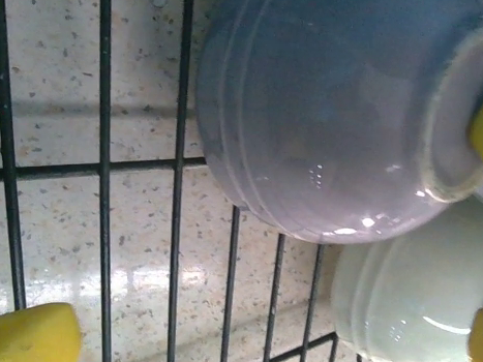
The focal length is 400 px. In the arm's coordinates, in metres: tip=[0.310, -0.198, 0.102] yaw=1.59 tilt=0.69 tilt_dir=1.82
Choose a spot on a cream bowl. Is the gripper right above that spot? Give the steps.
Cream bowl: pixel (422, 295)
Spot straight below the gripper: (133, 210)
Gap right in the image: about 0.095 m
Gap up in the image: about -0.041 m
Image right, in the arm's axes = (cos(yaw), sin(yaw)) = (cos(1.59), sin(1.59)) = (-0.019, 1.000)
Image up, in the arm's axes = (-sin(yaw), cos(yaw)) = (-1.000, -0.019)
Move = gap right * image right + gap up * image up = 0.095 * (-0.019, 1.000) + (-0.041) * (-1.000, -0.019) = (0.039, 0.096) m
Target = tip + move = (0.310, -0.198) + (0.039, 0.096) = (0.349, -0.102) m
Length of the move = sqrt(0.039^2 + 0.096^2) = 0.104 m
Lined up (within 0.02 m)? 0.104 >= 0.02, so no
